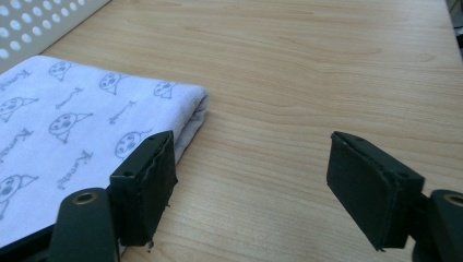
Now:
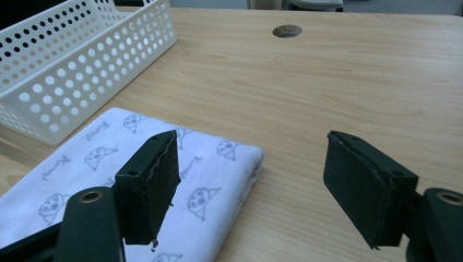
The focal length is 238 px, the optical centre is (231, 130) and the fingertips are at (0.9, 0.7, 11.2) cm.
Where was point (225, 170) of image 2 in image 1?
[159, 111]
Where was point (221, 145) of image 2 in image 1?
[158, 86]
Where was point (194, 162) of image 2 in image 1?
[128, 106]
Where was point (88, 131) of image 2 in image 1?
[3, 80]
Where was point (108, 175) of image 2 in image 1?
[22, 125]
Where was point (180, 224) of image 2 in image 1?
[105, 171]
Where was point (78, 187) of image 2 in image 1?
out of view
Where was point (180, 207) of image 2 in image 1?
[106, 154]
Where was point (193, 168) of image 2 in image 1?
[125, 112]
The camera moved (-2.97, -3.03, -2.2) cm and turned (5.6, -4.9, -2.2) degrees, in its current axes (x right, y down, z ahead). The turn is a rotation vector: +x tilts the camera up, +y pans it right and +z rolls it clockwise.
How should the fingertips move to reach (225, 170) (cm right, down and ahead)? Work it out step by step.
Same point in image 1: (159, 111)
Lens distortion: small
Without the rotation = (159, 111) rotated by (-5.6, 4.9, 2.2) degrees = (181, 132)
Shift in x = 181 - 225 = -44 px
Pixels from centre = 181 - 231 = -50 px
Depth = (focal length * move right - pixels from centre * move ahead) / shift = (238 * (-2.97) - (-50) * (-2.2)) / (-44) = (-706.86 - 110) / (-44) = -816.86 / (-44) = 18.6 cm
Right of the camera = (x - centre x) * depth / focal length = (225 - 231) * 18.6 / 238 = -0.5 cm
Down from the camera = (y - centre y) * depth / focal length = (170 - 130) * 18.6 / 238 = 3.1 cm
Offset = (right, down, depth) - fingertips = (-0.5, 3.1, 18.6) - (0.9, 0.7, 11.2) = (-1.4, 2.4, 7.4) cm
Would closing now pinch that exact spot? no
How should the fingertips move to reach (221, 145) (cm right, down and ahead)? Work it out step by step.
Same point in image 1: (158, 86)
Lens distortion: small
Without the rotation = (158, 86) rotated by (-5.6, 4.9, 2.2) degrees = (182, 108)
Shift in x = 182 - 221 = -39 px
Pixels from centre = 182 - 231 = -49 px
Depth = (focal length * move right - pixels from centre * move ahead) / shift = (238 * (-2.97) - (-49) * (-2.2)) / (-39) = (-706.86 - 107.8) / (-39) = -814.66 / (-39) = 20.9 cm
Right of the camera = (x - centre x) * depth / focal length = (221 - 231) * 20.9 / 238 = -0.9 cm
Down from the camera = (y - centre y) * depth / focal length = (145 - 130) * 20.9 / 238 = 1.3 cm
Offset = (right, down, depth) - fingertips = (-0.9, 1.3, 20.9) - (0.9, 0.7, 11.2) = (-1.8, 0.6, 9.7) cm
Would closing now pinch that exact spot? no
